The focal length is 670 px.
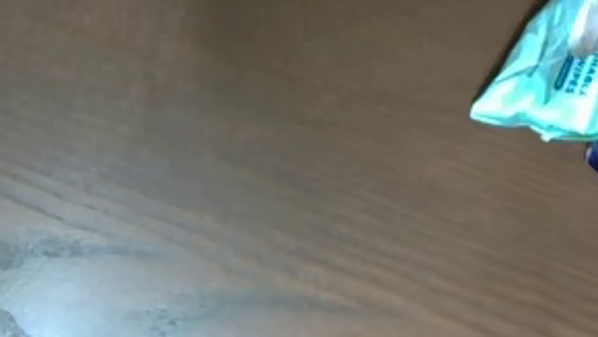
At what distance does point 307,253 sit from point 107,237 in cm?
9.6

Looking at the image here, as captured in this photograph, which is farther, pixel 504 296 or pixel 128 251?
pixel 504 296

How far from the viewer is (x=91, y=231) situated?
315 mm

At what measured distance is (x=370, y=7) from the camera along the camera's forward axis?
1.082 feet

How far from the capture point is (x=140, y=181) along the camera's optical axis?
318 millimetres

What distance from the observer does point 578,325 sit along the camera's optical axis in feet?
1.185

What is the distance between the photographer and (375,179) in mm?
336

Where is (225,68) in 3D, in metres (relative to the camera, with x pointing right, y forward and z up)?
(-0.035, 0.320, 0.048)

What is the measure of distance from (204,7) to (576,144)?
207 millimetres

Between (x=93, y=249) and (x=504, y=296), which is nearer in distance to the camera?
(x=93, y=249)

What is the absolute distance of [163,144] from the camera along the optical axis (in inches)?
12.53

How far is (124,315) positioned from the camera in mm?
321

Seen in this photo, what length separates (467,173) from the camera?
344 millimetres

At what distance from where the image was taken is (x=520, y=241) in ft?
1.155

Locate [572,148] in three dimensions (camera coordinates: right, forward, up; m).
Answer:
(0.146, 0.353, 0.011)

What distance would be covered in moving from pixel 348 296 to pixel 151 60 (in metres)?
0.151

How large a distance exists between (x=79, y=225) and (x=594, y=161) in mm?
254

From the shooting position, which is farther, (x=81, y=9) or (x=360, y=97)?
(x=360, y=97)

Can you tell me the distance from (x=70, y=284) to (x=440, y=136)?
0.194 metres

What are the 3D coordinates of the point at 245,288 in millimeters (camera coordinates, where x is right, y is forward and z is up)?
(-26, 330, -58)

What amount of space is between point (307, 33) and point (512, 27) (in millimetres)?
109
